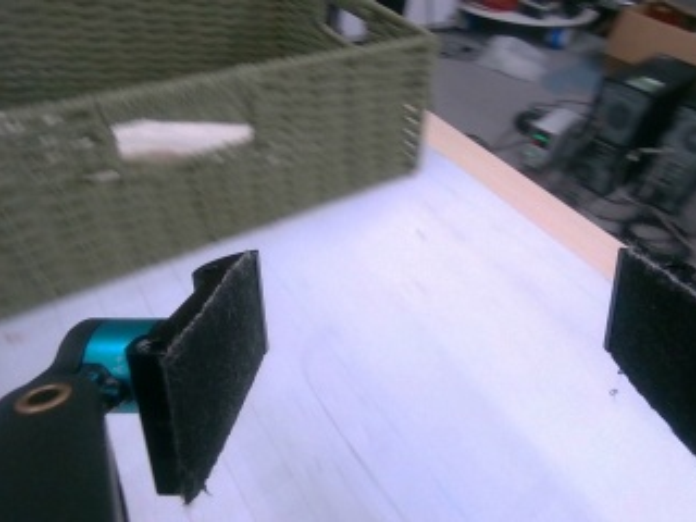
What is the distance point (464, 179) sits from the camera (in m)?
0.427

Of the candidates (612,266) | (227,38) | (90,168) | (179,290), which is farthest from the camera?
(227,38)

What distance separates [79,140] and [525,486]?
0.968ft

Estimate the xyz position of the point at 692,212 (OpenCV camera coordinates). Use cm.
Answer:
(116.8, -16.6, 150.1)

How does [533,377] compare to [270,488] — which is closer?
[270,488]

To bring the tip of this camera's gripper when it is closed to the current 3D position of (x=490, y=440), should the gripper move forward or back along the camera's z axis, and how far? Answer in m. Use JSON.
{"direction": "forward", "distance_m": 0.140}

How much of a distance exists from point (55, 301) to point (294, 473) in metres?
0.188

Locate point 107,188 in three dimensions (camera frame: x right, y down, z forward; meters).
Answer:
(-0.138, -0.042, 0.285)

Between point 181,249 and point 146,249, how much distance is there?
0.076ft

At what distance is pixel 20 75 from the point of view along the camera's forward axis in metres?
0.451

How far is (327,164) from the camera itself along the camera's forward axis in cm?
36.9

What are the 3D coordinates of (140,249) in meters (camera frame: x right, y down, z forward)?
(-0.135, -0.008, 0.320)

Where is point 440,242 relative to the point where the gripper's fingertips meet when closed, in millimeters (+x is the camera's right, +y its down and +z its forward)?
(55, -21, 253)

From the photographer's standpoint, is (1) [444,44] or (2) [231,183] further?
(1) [444,44]

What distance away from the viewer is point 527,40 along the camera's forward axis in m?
2.577

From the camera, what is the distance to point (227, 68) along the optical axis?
21.29 inches

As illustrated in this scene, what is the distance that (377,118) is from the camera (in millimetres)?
368

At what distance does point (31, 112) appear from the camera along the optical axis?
243mm

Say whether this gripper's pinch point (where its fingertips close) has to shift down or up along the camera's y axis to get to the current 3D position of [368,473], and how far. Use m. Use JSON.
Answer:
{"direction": "down", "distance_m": 0.101}

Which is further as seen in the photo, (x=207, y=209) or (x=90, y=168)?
(x=207, y=209)

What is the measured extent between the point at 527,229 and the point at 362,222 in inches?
5.39

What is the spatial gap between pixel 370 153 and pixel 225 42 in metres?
0.252

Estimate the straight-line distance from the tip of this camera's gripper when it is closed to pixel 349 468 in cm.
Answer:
16.4

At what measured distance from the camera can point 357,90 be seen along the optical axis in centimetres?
34.3

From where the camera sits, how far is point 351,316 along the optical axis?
1.020 feet

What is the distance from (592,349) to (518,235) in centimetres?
11.2

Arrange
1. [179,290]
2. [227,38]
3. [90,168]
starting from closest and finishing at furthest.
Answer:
[90,168], [179,290], [227,38]
